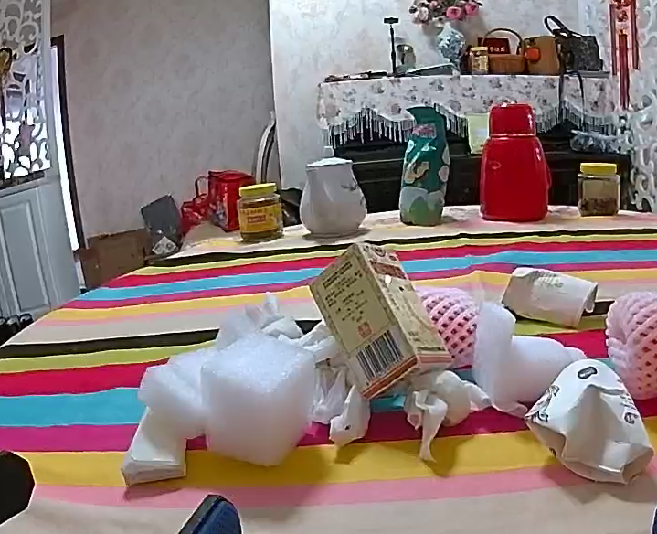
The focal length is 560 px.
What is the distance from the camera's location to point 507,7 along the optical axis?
9.608ft

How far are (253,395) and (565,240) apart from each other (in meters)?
0.72

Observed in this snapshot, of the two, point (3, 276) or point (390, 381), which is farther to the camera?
point (3, 276)

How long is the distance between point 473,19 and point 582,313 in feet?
9.33

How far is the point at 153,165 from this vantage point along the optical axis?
13.721 ft

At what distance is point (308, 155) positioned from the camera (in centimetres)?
306.5

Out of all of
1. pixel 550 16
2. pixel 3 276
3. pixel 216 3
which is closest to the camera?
pixel 550 16

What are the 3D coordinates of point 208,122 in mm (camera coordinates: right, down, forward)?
(-919, -1080, 4083)

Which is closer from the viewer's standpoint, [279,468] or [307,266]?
[279,468]

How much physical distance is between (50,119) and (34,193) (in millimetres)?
595

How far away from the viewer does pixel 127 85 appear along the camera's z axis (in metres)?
4.07

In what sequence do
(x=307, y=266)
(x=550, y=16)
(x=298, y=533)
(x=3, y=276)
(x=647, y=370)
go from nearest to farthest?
(x=298, y=533) → (x=647, y=370) → (x=307, y=266) → (x=550, y=16) → (x=3, y=276)

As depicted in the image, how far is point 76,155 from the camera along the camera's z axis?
424.5 centimetres

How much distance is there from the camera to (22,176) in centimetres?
335.7

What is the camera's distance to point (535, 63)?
108.55 inches

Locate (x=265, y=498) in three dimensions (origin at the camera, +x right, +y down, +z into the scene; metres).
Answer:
(-0.042, 0.137, 0.319)

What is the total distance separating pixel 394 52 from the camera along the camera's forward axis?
2951 millimetres

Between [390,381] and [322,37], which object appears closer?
[390,381]

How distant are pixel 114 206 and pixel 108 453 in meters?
4.23

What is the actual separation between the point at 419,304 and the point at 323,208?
0.66 metres

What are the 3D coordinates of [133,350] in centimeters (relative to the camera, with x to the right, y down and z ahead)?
(-22.5, 8.7, 61.4)

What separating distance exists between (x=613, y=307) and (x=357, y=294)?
0.617 ft

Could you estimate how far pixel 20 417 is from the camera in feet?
1.57
